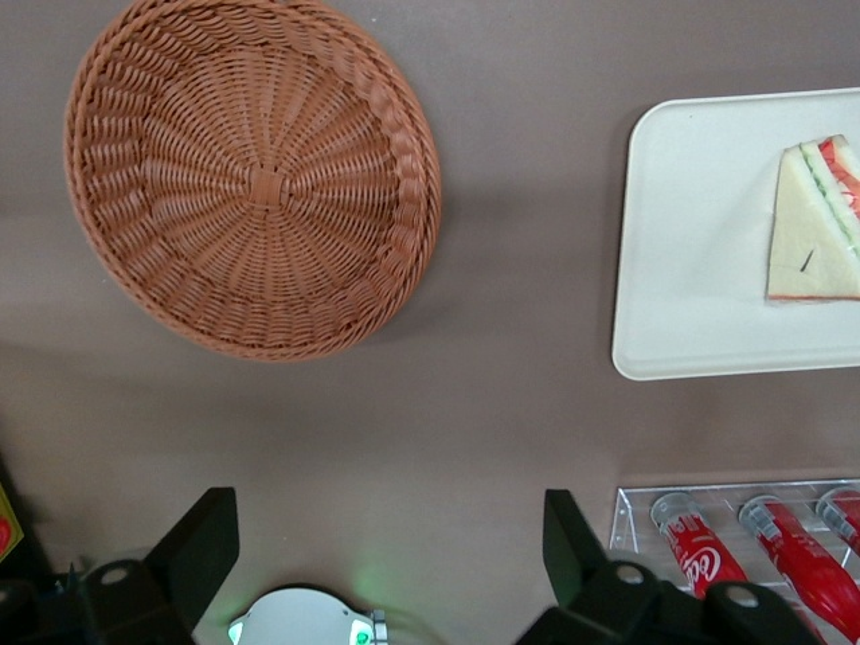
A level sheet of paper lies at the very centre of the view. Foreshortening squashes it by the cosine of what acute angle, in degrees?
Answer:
24 degrees
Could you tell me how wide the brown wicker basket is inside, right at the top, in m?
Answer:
0.275 metres
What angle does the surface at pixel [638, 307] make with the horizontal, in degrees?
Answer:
2 degrees
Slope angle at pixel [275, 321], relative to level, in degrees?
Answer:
57 degrees
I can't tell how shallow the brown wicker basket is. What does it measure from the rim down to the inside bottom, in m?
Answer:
0.043 metres
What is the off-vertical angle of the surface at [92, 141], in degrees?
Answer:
32 degrees
